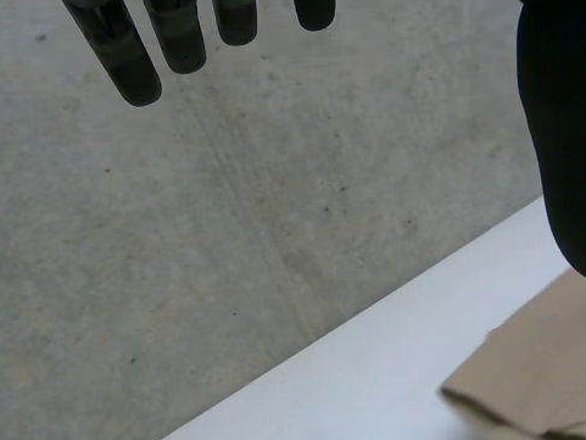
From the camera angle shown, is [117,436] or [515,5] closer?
[117,436]

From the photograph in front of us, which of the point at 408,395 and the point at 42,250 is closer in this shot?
the point at 408,395

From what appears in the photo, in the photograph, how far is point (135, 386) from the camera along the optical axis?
0.585m

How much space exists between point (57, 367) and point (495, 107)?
74.1 cm

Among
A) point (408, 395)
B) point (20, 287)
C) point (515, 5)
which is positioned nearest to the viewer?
point (408, 395)

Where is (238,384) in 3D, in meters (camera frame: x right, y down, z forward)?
(-0.069, 0.211, 0.622)

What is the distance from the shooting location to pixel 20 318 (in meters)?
0.554

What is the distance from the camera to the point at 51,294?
1.854 feet

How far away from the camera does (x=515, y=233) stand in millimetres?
675

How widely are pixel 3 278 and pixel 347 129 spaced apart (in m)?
0.469

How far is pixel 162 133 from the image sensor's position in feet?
2.018

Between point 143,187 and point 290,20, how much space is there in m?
0.313

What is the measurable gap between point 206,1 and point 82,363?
1.576ft

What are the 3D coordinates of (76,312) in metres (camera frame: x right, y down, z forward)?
(-0.249, 0.107, 0.572)

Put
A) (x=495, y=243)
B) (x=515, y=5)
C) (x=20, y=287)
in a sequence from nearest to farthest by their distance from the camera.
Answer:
(x=20, y=287), (x=495, y=243), (x=515, y=5)

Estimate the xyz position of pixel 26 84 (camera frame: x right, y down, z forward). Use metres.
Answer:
(-0.307, -0.157, 0.571)

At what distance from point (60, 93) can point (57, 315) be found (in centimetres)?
25.9

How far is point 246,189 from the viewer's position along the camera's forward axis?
0.644 meters

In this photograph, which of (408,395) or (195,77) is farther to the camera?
(195,77)

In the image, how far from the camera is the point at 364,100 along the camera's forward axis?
708 millimetres

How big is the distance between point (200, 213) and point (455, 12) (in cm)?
53.6

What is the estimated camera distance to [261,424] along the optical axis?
1.627ft

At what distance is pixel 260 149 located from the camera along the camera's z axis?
0.653 metres
